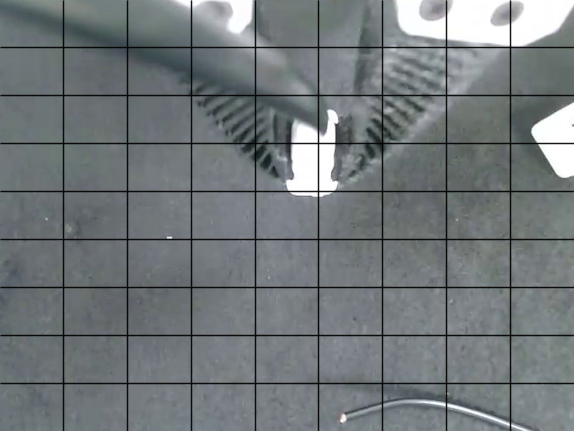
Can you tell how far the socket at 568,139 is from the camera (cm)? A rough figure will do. I'd say 21 centimeters.
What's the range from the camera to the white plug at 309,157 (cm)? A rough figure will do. About 12 centimeters from the camera.
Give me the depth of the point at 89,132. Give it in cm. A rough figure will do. Somewhere near 23 centimeters.
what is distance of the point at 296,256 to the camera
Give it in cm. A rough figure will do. I'd estimate 21 centimeters.
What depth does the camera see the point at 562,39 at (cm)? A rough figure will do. Maybe 22 centimeters.
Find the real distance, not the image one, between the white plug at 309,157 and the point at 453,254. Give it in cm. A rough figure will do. My estimate is 12 centimeters.
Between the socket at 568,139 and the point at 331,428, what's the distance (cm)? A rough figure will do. Close to 18 centimeters.
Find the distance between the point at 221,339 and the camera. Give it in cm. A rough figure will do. Maybe 21 centimeters.
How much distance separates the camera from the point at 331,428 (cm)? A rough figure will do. 21 centimeters or so.
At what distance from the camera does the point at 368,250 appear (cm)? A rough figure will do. Roughly 21 centimeters.
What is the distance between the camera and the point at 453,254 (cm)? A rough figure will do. It's roughly 21 centimeters from the lens.
